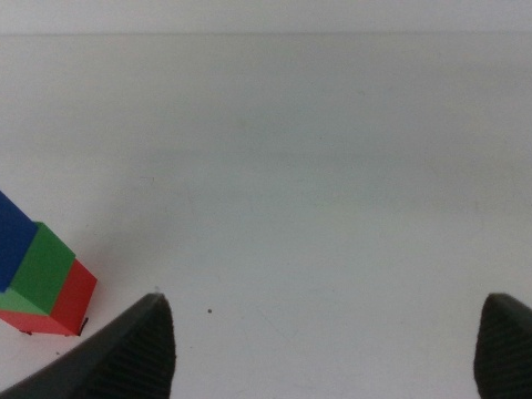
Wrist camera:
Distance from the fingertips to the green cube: 29.8 cm.
